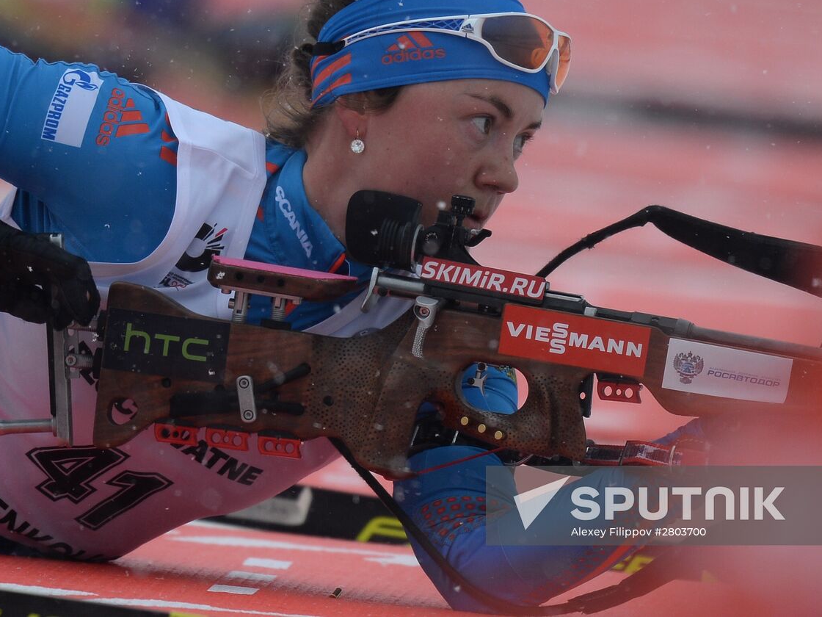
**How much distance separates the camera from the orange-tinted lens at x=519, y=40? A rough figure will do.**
Approx. 139 centimetres

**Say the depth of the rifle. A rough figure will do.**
Approx. 126 centimetres

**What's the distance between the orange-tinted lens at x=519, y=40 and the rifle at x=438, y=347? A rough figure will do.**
Approx. 31 centimetres

